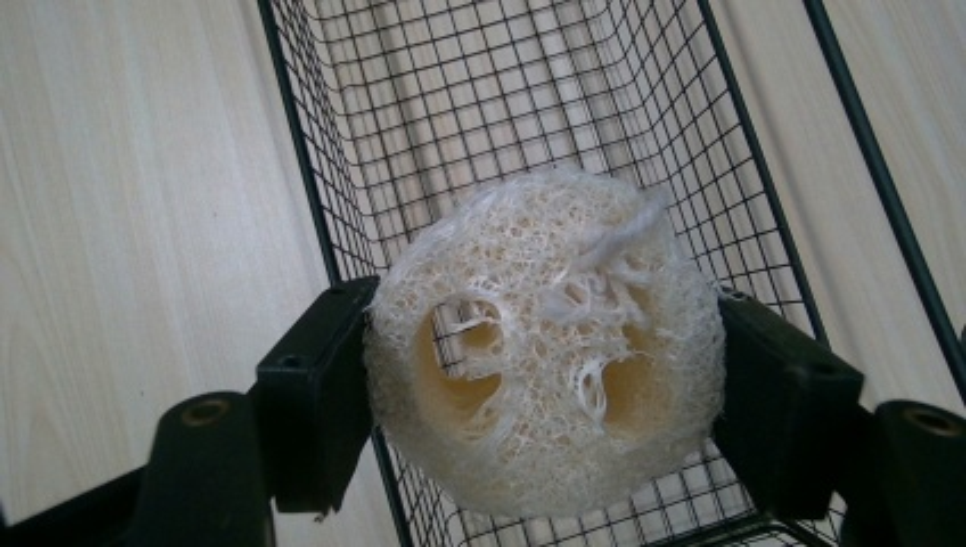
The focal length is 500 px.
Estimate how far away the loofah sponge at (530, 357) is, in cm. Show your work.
Physical span ≈ 5.6 cm
Opposite edges: (389, 439), (693, 264)
Apparent span = √((693 - 389)² + (439 - 264)²) = 351 px
Depth = focal length · physical span / apparent span = 500 · 5.6 / 351 = 8.0 cm
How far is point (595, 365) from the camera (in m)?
0.073
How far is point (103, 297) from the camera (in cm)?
23.4
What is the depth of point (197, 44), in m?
0.247
